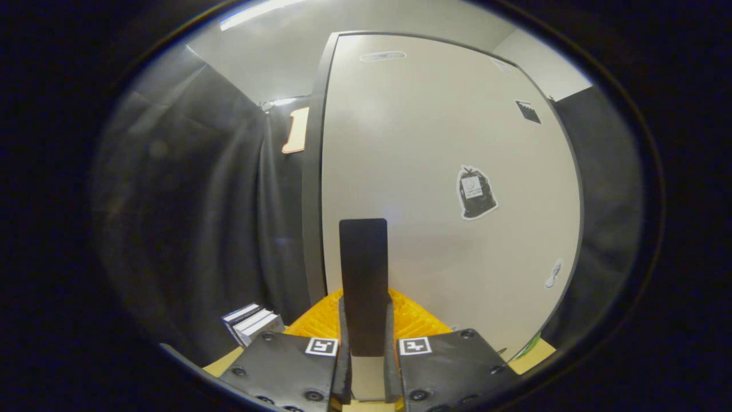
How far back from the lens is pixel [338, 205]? Close to 14.4cm.
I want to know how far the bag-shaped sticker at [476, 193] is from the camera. About 14.3cm from the camera.
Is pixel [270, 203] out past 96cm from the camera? No
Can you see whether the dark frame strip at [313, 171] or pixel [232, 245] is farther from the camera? Looks like pixel [232, 245].
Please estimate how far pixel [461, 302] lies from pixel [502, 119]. 22.4cm or so.
